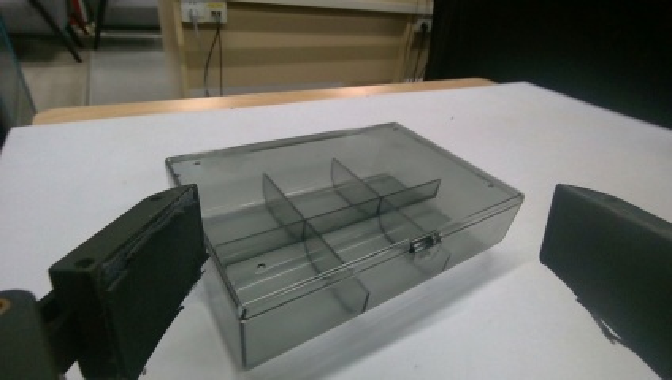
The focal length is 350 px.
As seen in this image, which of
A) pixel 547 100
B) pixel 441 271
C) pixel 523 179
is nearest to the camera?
pixel 441 271

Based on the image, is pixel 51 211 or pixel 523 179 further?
pixel 523 179

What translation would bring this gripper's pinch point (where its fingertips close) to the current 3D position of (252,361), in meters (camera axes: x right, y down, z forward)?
(-0.046, 0.074, 0.039)

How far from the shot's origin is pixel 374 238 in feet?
0.788

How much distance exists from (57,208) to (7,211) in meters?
0.028

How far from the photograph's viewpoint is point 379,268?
0.169 m

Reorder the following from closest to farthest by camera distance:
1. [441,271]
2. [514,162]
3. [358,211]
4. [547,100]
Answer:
[441,271] → [358,211] → [514,162] → [547,100]

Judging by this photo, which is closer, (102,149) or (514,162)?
(102,149)

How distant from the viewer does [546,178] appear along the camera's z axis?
359 mm

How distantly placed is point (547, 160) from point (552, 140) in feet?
0.253

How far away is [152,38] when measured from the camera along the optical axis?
3321mm

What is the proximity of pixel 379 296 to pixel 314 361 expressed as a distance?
4.7cm

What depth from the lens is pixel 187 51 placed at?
1398mm

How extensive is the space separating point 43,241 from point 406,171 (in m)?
0.254

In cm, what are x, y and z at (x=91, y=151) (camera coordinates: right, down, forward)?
(-20.6, -3.3, 28.7)

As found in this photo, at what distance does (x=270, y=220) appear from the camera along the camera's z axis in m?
0.242

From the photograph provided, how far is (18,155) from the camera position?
27.0 cm

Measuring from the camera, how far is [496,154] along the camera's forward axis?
394mm

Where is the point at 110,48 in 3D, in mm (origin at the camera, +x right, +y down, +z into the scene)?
(-1924, -1210, 2906)

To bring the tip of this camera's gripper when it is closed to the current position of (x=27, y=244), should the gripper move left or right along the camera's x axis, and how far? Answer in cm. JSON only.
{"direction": "left", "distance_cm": 18.6}

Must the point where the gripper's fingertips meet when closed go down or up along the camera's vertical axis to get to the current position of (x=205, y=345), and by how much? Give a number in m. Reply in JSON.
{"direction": "down", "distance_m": 0.070}

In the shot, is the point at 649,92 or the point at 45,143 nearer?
the point at 45,143

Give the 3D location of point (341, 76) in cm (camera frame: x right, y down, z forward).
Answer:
(2.9, -59.0, 178.9)

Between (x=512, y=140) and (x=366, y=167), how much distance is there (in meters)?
0.242

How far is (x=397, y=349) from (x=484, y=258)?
10.3 cm

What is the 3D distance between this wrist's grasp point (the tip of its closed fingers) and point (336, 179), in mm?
178

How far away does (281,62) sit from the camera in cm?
159.6
